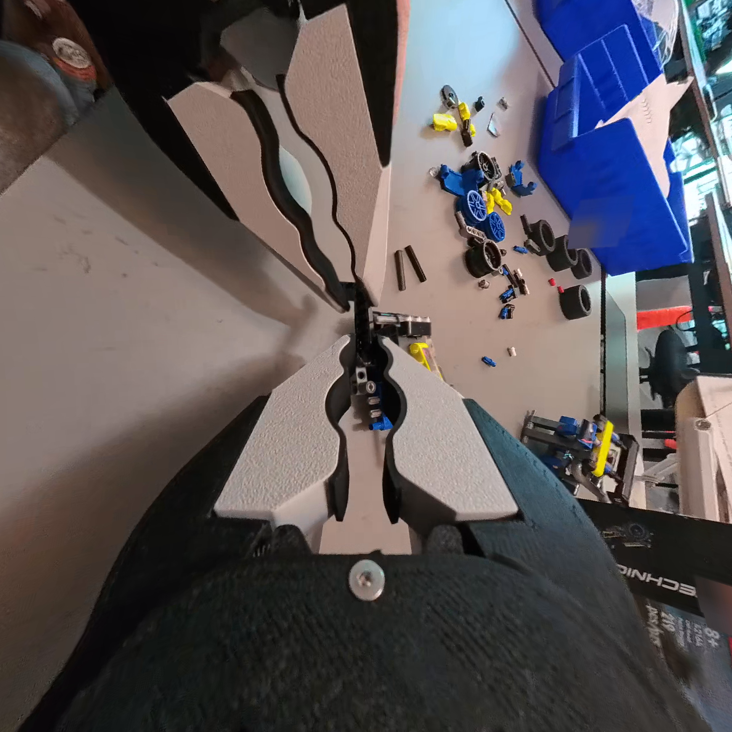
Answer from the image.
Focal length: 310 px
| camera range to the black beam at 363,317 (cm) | 15 |
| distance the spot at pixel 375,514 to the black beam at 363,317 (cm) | 13 |
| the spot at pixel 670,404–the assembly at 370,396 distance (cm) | 274 |
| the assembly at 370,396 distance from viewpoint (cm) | 20 |
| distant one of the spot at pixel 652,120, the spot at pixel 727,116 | spot at pixel 727,116 |
